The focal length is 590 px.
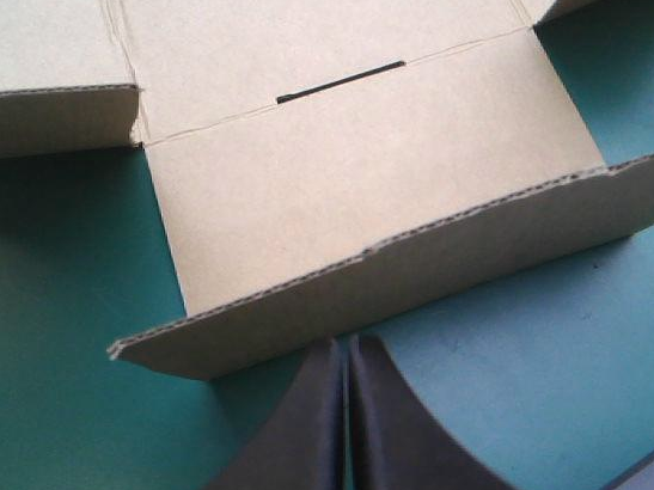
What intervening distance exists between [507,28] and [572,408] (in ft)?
0.541

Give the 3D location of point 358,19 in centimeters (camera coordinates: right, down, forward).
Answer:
(1.4, -10.4, 26.9)

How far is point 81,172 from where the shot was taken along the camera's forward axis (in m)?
0.249

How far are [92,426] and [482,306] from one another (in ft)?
0.487

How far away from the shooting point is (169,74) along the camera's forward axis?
26.3cm

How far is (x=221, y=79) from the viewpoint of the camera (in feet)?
0.858

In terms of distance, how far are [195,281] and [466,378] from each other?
109 mm

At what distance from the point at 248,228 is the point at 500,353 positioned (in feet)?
0.355

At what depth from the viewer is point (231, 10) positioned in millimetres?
273

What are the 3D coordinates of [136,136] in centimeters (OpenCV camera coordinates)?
(-8.1, -4.6, 25.4)

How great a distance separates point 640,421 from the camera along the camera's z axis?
8.28 inches

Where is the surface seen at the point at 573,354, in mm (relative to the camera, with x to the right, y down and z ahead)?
(90, 40, 218)

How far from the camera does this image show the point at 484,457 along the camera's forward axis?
0.683 ft

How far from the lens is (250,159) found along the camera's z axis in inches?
9.79

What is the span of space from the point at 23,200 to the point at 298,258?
11.6 cm

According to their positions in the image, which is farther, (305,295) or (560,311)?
(560,311)

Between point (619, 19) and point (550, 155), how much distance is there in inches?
3.08

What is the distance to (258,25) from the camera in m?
0.270

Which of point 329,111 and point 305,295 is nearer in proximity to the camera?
point 305,295

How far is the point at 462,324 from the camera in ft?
0.732

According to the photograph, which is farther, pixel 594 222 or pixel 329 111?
pixel 329 111
